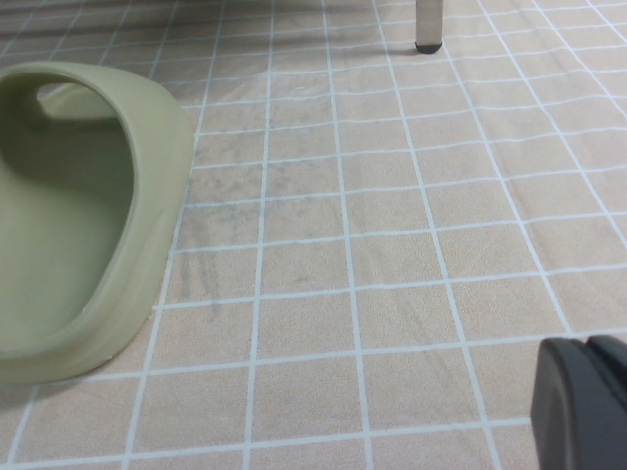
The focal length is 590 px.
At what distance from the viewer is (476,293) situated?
0.968ft

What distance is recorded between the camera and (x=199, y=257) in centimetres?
33.1

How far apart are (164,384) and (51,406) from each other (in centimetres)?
5.0

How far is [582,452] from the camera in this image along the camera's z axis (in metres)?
0.073

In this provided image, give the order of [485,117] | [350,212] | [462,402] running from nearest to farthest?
[462,402] → [350,212] → [485,117]

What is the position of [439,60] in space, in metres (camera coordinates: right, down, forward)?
(0.100, -0.140, 0.472)

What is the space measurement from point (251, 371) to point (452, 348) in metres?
0.094

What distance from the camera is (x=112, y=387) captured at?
0.895 ft

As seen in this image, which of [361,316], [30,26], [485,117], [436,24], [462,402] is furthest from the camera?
[30,26]

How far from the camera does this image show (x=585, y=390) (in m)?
0.092

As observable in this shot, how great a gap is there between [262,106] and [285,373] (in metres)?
0.236

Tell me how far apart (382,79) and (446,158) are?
11.1 centimetres

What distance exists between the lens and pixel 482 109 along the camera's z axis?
41.6 centimetres

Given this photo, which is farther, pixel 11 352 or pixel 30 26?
pixel 30 26

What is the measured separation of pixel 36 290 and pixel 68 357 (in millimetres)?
50

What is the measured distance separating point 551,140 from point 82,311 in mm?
298

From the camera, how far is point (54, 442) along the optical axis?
0.255 metres

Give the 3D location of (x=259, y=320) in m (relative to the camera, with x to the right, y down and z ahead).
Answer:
(-0.027, 0.042, 0.294)

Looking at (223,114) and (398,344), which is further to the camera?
(223,114)

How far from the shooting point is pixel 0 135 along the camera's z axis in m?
0.338

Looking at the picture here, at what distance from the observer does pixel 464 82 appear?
0.444m

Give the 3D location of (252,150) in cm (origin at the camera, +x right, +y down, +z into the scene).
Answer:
(-4.1, -5.7, 40.2)

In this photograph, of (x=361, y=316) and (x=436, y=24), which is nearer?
(x=361, y=316)
